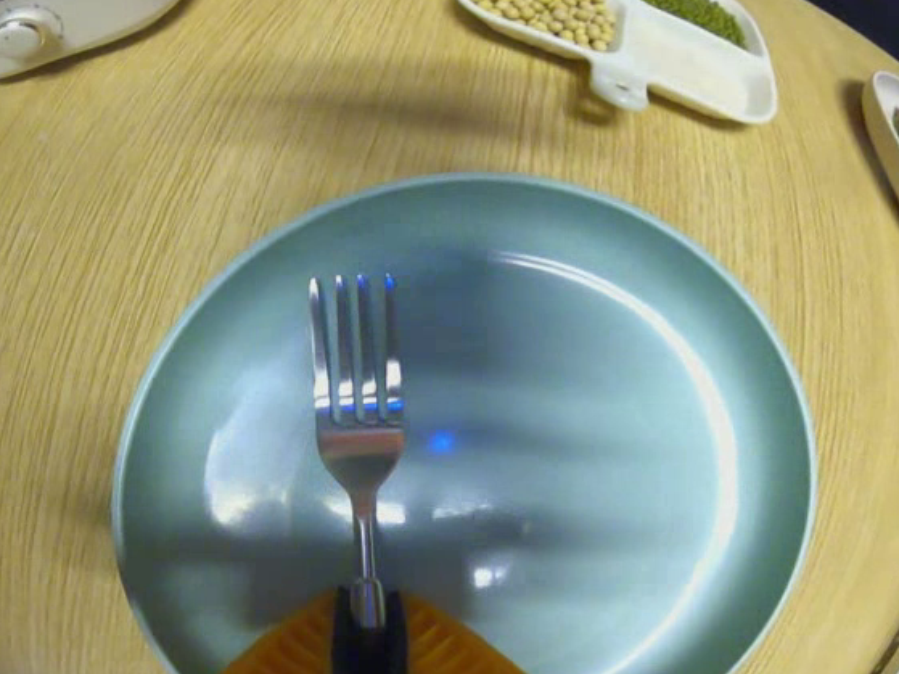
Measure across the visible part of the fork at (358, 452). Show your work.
Actual span ≈ 2.2 cm
Edge pixels: (320, 454), (403, 450)
Span in the image = √((403 − 320)² + (454 − 450)²) = 83 px
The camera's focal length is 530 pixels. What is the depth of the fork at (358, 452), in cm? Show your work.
Distance = focal length × actual span ÷ span in the image = 530 × 2.2 ÷ 83 = 14.0 cm
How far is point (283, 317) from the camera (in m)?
0.155
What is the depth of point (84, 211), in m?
0.184
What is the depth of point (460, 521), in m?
0.160
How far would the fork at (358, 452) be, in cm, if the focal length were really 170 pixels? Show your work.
Distance = focal length × actual span ÷ span in the image = 170 × 2.2 ÷ 83 = 4.5 cm
